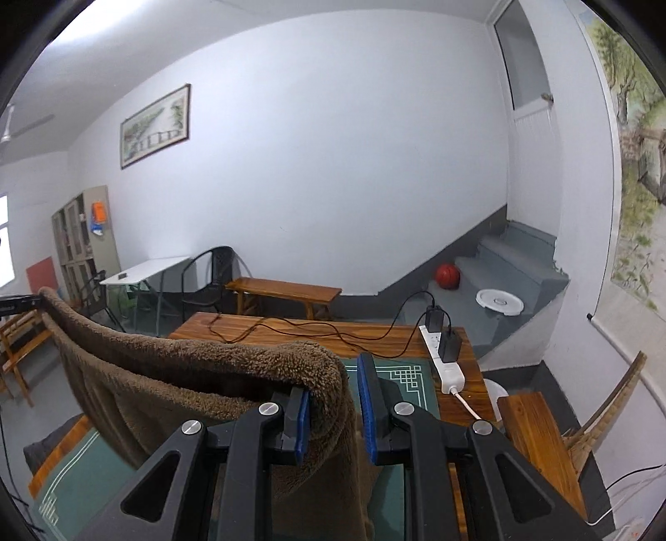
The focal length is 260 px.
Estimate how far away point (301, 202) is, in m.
1.91
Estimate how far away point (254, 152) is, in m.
1.78
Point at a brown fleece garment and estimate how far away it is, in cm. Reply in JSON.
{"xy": [137, 385], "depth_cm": 10.5}
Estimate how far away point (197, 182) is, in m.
1.91
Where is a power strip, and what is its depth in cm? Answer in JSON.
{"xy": [452, 376], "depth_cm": 49.1}
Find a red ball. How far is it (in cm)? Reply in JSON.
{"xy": [447, 275], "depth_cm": 180.8}
